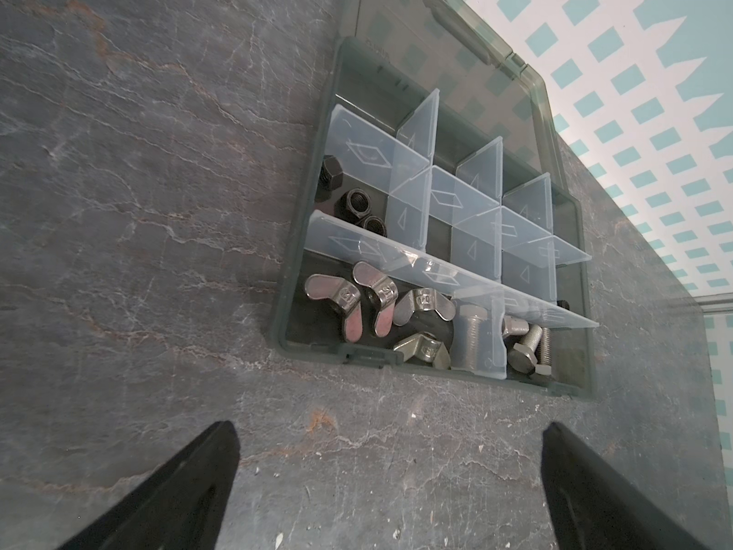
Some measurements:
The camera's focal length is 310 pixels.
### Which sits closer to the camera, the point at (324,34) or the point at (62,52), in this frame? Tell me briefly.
It's the point at (62,52).

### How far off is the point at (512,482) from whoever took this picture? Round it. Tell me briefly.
Estimated at 0.27 m.

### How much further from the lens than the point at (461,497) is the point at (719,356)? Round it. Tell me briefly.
0.39 m more distance.

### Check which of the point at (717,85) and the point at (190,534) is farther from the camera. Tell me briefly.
The more distant is the point at (717,85).

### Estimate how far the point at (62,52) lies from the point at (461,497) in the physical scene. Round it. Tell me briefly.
About 0.37 m, straight-line.

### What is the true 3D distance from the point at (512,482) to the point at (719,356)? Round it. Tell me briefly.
Straight line: 0.74 m.

